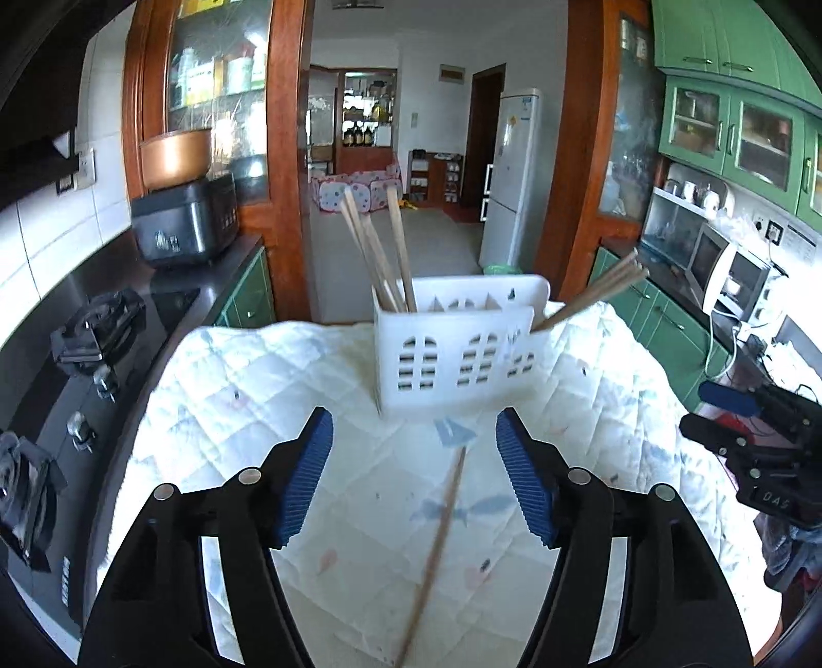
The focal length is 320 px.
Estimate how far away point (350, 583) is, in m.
0.198
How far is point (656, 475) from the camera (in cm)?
27.6
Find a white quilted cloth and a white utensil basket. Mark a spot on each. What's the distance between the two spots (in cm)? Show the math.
White quilted cloth: pixel (235, 393), depth ≈ 35.5 cm
White utensil basket: pixel (461, 353), depth ≈ 30.5 cm
Offset in the image plane ≈ 28.1 cm
Depth offset = 35.5 - 30.5 = 5.0 cm
Distance = √(offset in the image plane² + depth offset²) = √(28.1² + 5.0²) = 28.5 cm
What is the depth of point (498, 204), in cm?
208.8
